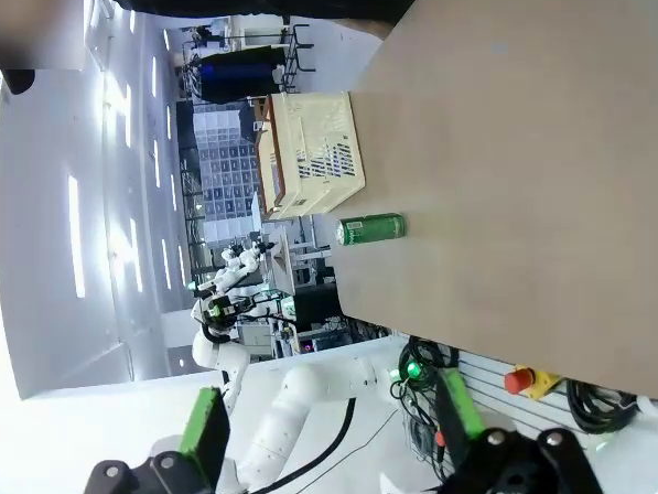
Please tell me the depth of the red emergency-stop button @ (519, 378) as seen from the camera. [m] Digits only.
=> 0.56
At what distance from the camera does the point at (276, 269) appear (m)? Digits only.
=> 3.37
Which sits further from the lens, the point at (278, 342) or the point at (591, 259)?
=> point at (278, 342)
How far back from the lens is the point at (329, 274) (m)? Digits only.
=> 3.82
Which lies at a shorter distance from the camera: the point at (194, 129) or the point at (41, 324)?
=> point at (41, 324)
In the actual world, the red emergency-stop button @ (519, 378) is how far from the point at (41, 324) (m)? Digits only.
=> 3.08
How far back from the lens is the point at (111, 443) (m)? Digits only.
=> 1.44
